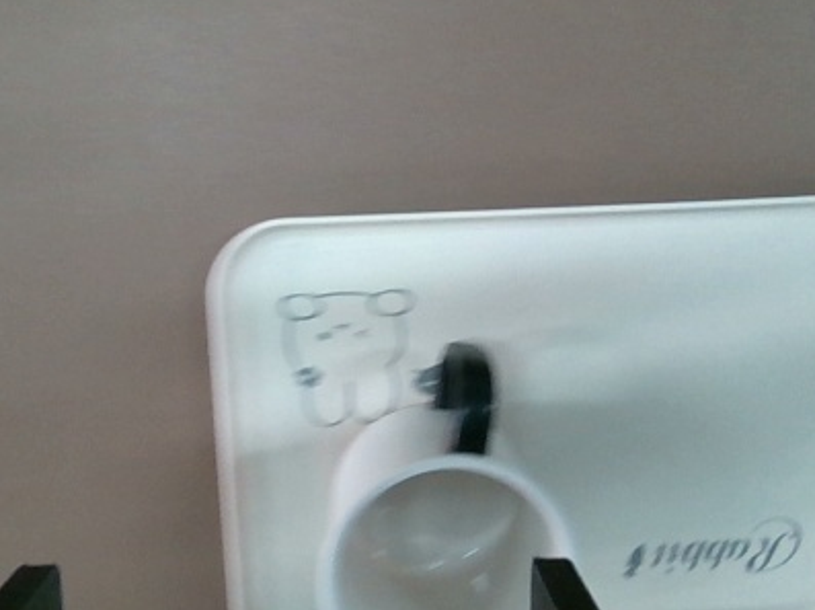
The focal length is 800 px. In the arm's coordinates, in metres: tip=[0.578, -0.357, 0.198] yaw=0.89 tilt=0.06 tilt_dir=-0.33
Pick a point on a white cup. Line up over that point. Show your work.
White cup: at (438, 530)
Going straight down, the gripper lands at: (319, 348)
Error right in the image ≈ 0.054 m
Error up in the image ≈ -0.089 m
Image right, in the arm's axes = (cos(yaw), sin(yaw)) = (cos(0.89), sin(0.89)) = (0.629, 0.777)
Image up, in the arm's axes = (-sin(yaw), cos(yaw)) = (-0.777, 0.629)
Move = error right × image right + error up × image up = 0.054 × (0.629, 0.777) + (-0.089) × (-0.777, 0.629) = (0.103, -0.014) m
Goal = tip + move = (0.578, -0.357) + (0.103, -0.014) = (0.681, -0.371) m
Length of the move = √(0.103² + (-0.014)²) = 0.104 m
Lined up to begin with (within 0.02 m)? 0.104 ≥ 0.02, so no
